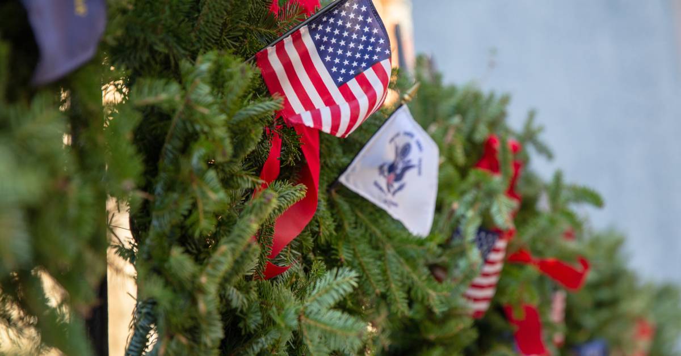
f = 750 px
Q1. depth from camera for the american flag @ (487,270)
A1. Estimated at 92.1 centimeters.

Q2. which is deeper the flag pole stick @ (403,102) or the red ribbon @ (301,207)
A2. My answer is the flag pole stick.

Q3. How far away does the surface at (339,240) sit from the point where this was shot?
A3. It's roughly 75.9 centimeters from the lens.

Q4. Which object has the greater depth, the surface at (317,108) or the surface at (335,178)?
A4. The surface at (335,178) is further.

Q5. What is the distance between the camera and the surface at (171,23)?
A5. 58.5 centimeters, roughly.

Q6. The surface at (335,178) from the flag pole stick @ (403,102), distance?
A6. I'd say 11.0 centimeters.

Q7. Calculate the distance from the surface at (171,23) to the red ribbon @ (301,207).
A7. Close to 20.6 centimeters.

